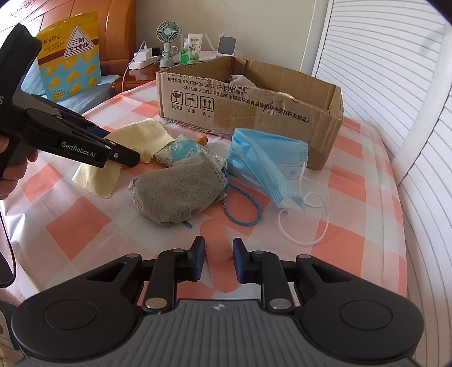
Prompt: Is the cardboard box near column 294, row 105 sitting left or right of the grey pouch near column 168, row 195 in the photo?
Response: Right.

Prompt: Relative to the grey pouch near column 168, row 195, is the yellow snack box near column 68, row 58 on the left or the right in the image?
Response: Left.

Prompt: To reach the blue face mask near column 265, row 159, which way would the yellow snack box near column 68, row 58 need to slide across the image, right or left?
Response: Right.

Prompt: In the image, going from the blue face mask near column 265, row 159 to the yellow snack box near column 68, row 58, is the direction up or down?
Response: Up.

